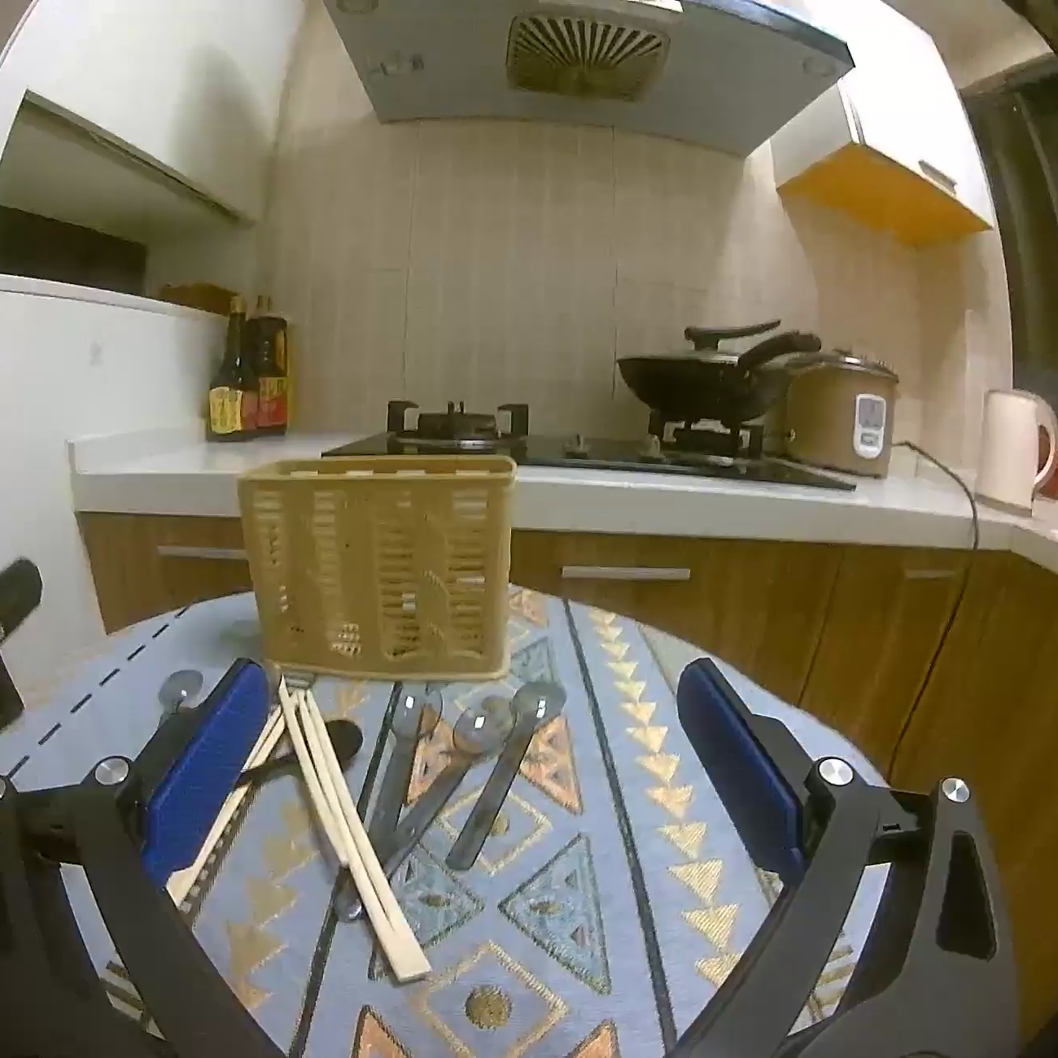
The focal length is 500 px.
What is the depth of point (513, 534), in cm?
51.0
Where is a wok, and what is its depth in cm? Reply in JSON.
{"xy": [684, 387], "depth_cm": 70.9}
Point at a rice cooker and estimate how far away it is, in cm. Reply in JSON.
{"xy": [838, 413], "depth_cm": 78.8}
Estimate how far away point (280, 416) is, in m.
0.942
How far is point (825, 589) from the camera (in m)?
0.533
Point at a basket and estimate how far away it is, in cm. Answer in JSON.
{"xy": [378, 563], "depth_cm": 31.7}
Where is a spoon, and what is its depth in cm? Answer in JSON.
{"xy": [535, 703], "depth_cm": 31.8}
